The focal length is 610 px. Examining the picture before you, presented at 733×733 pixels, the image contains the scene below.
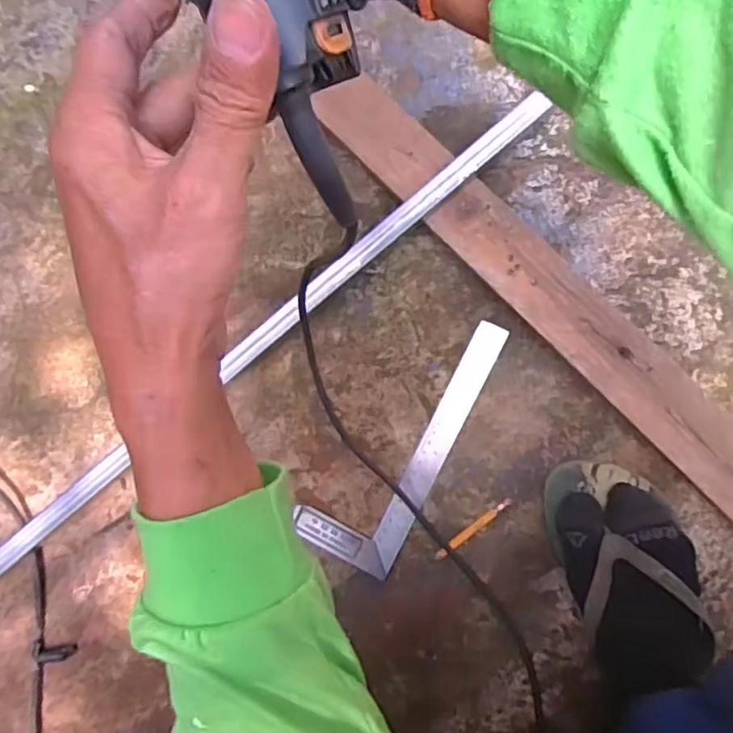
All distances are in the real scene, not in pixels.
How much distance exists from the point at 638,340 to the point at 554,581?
22.3 centimetres

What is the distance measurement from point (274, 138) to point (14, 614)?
53.1 centimetres

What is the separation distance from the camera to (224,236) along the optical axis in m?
0.194

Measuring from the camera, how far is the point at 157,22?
0.783 ft

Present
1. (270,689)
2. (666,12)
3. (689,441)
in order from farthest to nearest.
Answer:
(689,441), (270,689), (666,12)

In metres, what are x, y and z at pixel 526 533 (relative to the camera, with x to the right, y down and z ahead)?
(0.143, 0.149, 0.541)

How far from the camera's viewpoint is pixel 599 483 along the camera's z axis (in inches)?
20.43

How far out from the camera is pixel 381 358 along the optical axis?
563 millimetres

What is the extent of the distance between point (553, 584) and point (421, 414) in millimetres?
189

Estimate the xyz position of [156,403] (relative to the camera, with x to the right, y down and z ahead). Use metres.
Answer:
(-0.071, 0.012, 0.206)

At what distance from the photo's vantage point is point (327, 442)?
57.2cm

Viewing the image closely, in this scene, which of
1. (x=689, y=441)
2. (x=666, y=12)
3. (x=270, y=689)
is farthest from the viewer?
(x=689, y=441)

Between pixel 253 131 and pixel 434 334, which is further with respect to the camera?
pixel 434 334

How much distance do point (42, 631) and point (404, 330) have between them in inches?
18.00

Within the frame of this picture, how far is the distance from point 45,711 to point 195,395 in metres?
0.556

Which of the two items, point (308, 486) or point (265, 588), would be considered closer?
point (265, 588)

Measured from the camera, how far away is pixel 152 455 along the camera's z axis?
21.0cm

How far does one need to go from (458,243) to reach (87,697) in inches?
21.92

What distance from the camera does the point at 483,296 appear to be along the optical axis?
1.810 ft

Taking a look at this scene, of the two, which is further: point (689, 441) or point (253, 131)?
point (689, 441)

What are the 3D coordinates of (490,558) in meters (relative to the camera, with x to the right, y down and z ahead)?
(0.111, 0.172, 0.543)

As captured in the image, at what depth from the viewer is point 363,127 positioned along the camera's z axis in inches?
21.76

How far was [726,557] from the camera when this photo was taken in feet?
1.706
